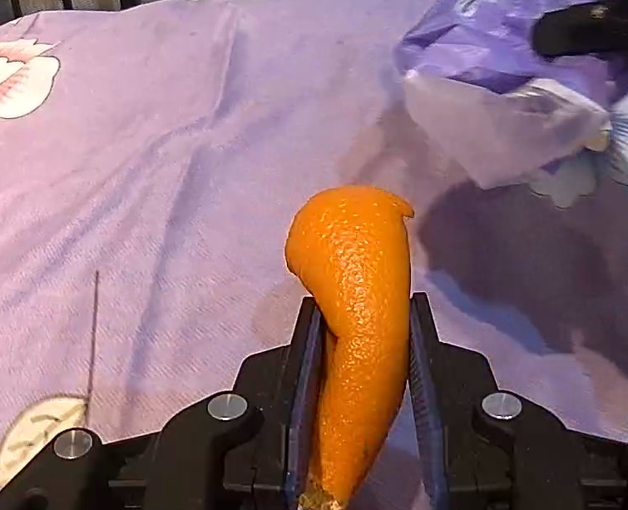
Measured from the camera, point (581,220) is 239 millimeters away.
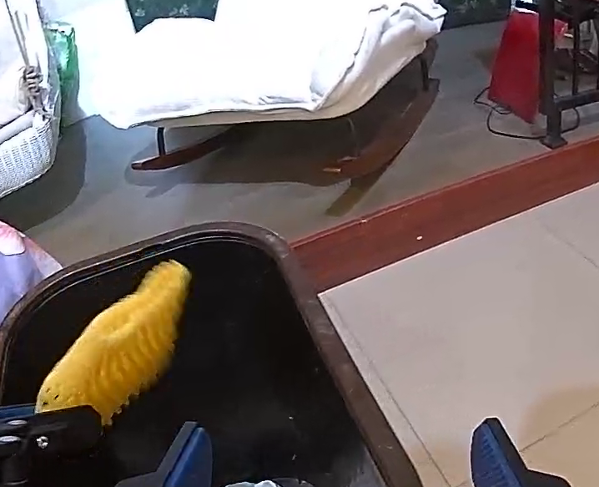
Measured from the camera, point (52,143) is 1353 millimeters away.
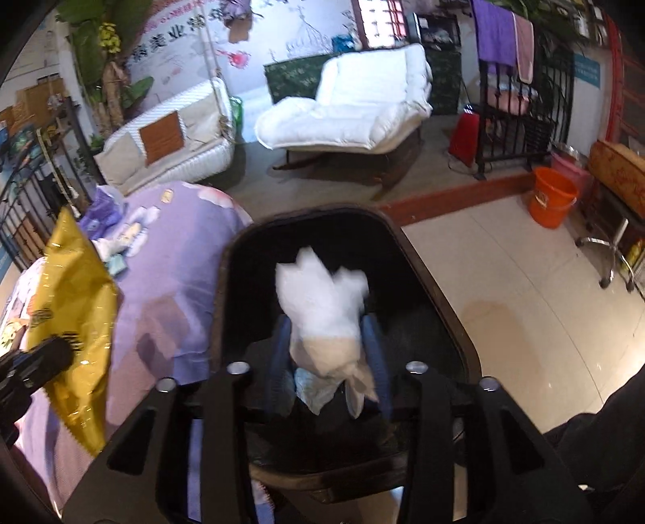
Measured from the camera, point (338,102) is 1407 millimeters away.
